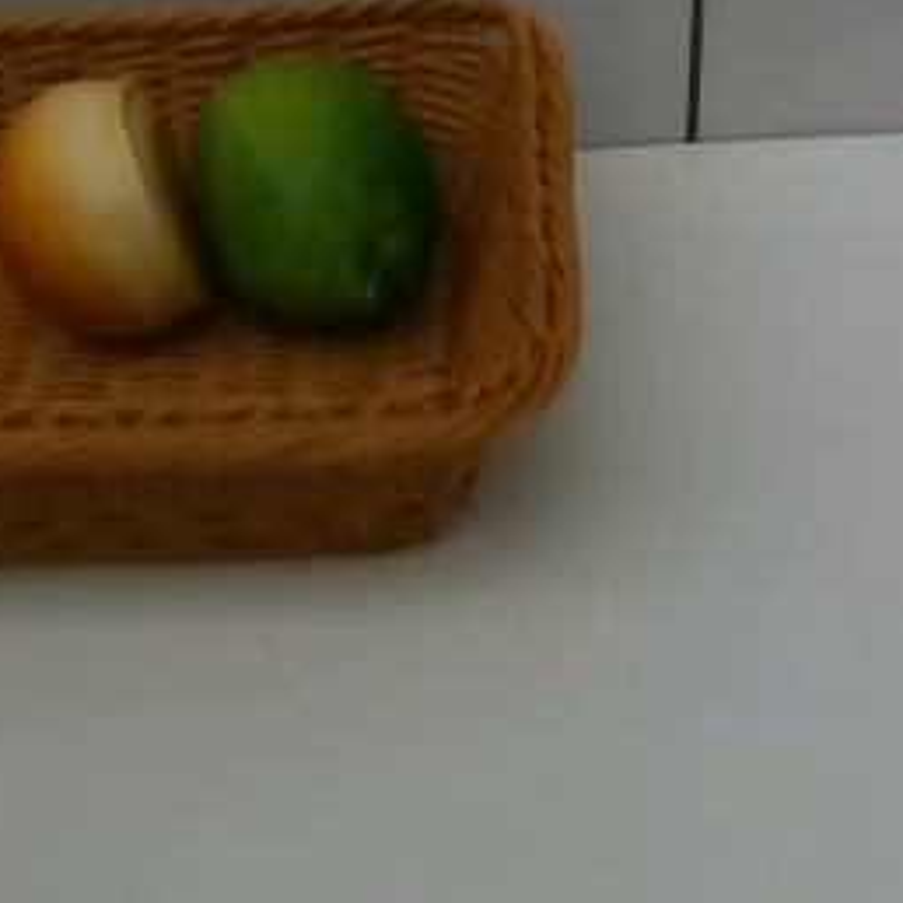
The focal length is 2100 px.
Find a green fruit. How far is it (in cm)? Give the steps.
Pixel: (316, 176)
Edge pixels: (316, 57), (316, 327)
Apparent size = 327 - 57 = 270 px
Actual size ~ 6.7 cm
Depth = focal length * actual size / apparent size = 2100 * 6.7 / 270 = 52.1 cm
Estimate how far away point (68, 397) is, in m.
0.549
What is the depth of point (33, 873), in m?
0.453
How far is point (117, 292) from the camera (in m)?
0.531
